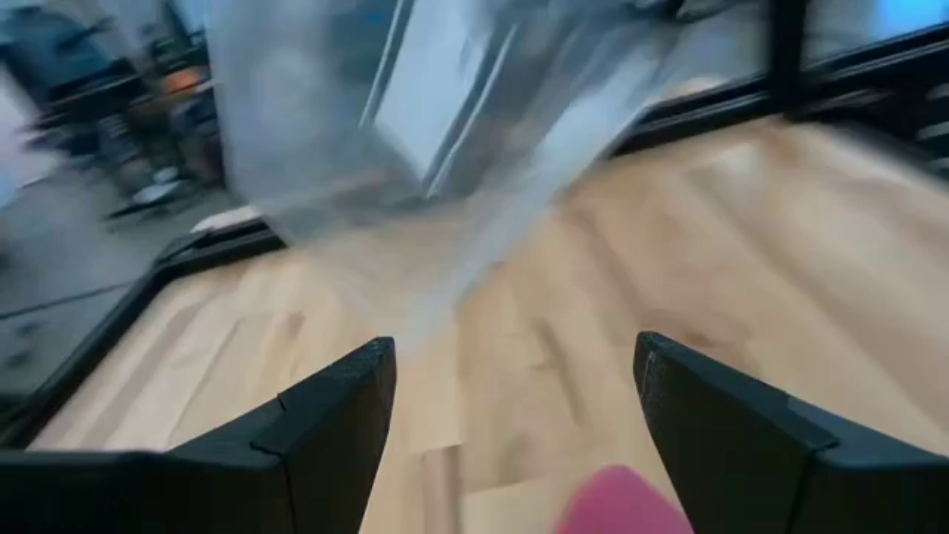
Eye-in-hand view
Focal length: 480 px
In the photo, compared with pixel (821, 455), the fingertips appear higher.
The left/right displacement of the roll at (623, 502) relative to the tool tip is 2.3 inches to the right.
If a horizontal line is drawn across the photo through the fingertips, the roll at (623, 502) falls below it.
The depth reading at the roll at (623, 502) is 8.9 inches.
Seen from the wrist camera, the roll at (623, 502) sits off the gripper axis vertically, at 4.9 inches down.
